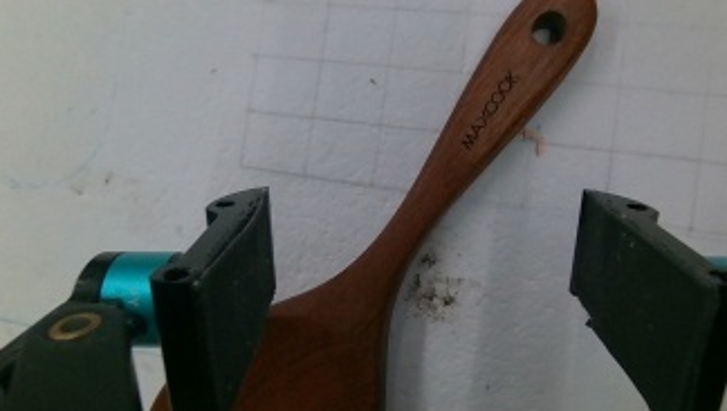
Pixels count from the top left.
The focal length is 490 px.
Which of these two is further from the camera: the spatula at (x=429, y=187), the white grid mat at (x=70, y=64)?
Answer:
white grid mat
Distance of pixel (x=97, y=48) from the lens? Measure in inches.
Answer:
7.4
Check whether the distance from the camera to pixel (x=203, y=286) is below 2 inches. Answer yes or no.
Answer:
no
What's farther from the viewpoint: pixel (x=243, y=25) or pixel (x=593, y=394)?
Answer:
pixel (x=243, y=25)
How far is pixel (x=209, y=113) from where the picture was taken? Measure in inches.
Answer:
6.9
